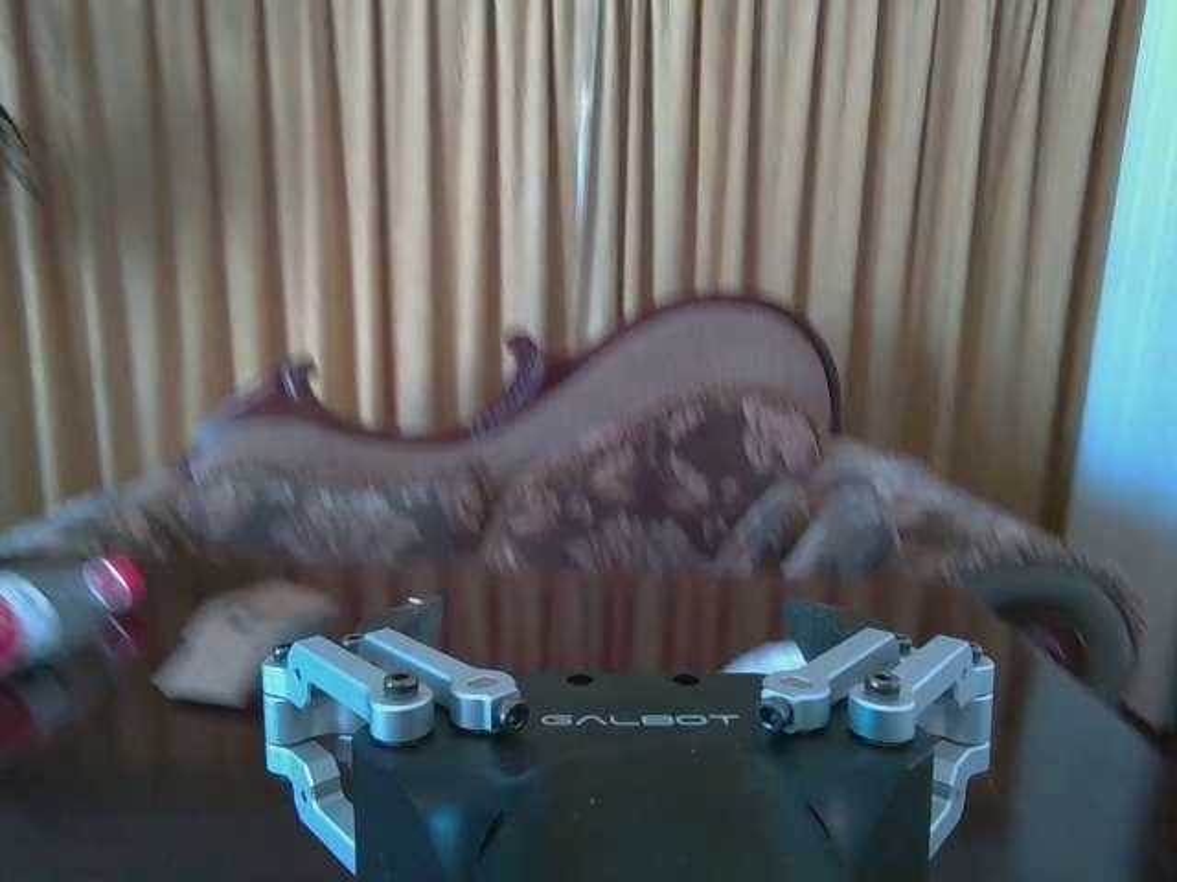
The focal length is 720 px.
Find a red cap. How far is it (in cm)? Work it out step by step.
Pixel: (113, 577)
Edges: (93, 559), (137, 603)
Apparent size = √((137 - 93)² + (603 - 559)²) = 62 px
Actual size ≈ 4.7 cm
Depth = focal length × actual size / apparent size = 720 × 4.7 / 62 = 54.6 cm
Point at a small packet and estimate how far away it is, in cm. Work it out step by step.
Pixel: (234, 629)
Edges: (177, 699), (299, 585)
Apparent size = √((299 - 177)² + (699 - 585)²) = 167 px
Actual size ≈ 11.5 cm
Depth = focal length × actual size / apparent size = 720 × 11.5 / 167 = 49.6 cm
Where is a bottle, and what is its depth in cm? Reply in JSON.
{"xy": [59, 607], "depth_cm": 48.7}
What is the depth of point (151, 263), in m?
2.313
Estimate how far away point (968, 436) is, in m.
2.400
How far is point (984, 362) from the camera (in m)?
2.372
